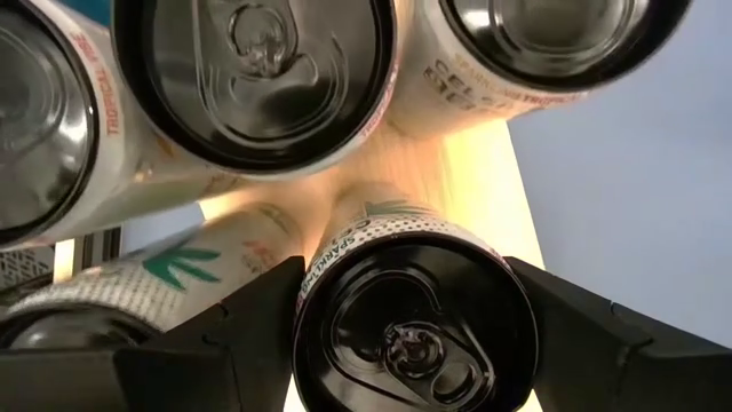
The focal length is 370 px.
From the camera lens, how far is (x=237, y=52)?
7.7cm

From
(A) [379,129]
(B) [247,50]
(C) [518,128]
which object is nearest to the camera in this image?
(B) [247,50]

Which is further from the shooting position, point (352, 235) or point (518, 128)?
point (518, 128)

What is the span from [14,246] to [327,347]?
0.070m

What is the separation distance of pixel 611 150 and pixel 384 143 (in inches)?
7.14

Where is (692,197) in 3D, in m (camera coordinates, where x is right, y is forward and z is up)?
(0.251, 0.285, 0.009)

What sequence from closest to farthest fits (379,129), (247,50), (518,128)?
1. (247,50)
2. (379,129)
3. (518,128)

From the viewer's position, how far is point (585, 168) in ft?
0.926

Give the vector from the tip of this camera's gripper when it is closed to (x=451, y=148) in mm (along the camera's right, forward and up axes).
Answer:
(42, 129, 58)

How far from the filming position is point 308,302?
0.258 feet

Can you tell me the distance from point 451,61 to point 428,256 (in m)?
0.046

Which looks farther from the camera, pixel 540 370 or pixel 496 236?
pixel 496 236

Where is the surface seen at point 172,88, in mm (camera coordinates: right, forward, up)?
(-42, 79, 26)

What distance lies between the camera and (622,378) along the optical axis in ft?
0.198

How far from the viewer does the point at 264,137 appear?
7.9 cm

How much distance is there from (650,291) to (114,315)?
35.3cm

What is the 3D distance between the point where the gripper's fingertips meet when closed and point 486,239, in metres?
0.149

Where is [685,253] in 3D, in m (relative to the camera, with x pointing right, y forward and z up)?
(0.249, 0.289, -0.035)

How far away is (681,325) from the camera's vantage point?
0.294m

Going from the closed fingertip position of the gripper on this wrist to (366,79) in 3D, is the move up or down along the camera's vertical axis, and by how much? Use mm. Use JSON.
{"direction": "up", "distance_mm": 47}

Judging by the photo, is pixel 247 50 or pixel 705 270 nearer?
pixel 247 50

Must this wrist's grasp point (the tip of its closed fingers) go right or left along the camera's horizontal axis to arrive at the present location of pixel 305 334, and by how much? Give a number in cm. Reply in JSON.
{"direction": "left", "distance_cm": 2.4}

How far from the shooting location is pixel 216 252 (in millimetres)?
117

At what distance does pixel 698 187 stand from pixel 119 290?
0.373m

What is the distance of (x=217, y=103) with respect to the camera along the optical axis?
7.9cm

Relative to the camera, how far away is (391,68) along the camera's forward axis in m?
0.078

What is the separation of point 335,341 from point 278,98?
0.054 metres
